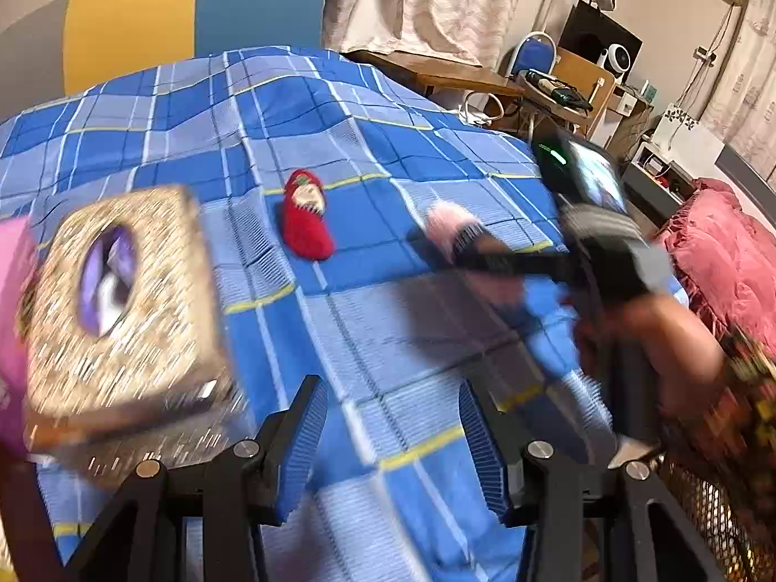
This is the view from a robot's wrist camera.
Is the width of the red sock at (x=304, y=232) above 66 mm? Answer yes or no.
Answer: no
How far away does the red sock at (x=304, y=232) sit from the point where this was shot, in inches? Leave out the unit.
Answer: 12.2
